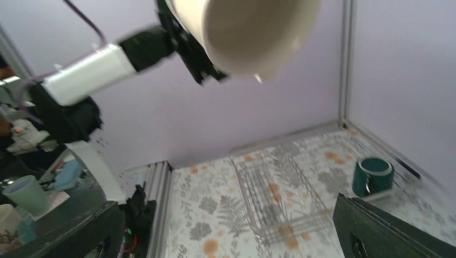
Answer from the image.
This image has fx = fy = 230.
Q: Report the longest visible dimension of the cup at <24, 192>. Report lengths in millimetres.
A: 139 millimetres.
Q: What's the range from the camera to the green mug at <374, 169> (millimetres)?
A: 549 millimetres.
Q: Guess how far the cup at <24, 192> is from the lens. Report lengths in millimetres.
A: 754 millimetres.
